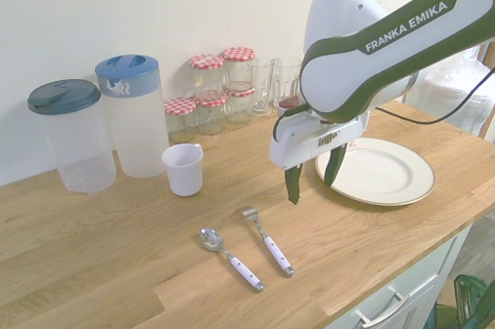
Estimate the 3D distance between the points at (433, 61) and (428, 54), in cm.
0.9
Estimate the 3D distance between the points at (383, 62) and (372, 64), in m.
0.012
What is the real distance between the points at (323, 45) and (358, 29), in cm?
10.0
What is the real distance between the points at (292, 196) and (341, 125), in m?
0.150
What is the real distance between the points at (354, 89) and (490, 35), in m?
0.128
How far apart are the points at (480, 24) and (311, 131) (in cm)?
29.7
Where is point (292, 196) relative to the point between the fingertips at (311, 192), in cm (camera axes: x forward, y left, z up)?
-3.1, 4.0, -0.6
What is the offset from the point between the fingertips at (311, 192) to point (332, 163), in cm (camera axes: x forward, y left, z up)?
-1.4, -3.5, 5.4
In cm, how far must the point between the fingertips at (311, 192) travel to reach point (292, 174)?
9.2
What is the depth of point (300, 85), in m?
0.582
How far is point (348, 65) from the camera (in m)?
0.407
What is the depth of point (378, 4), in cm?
48.8
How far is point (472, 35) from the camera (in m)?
0.329
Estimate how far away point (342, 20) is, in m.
0.496
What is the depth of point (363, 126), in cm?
67.3
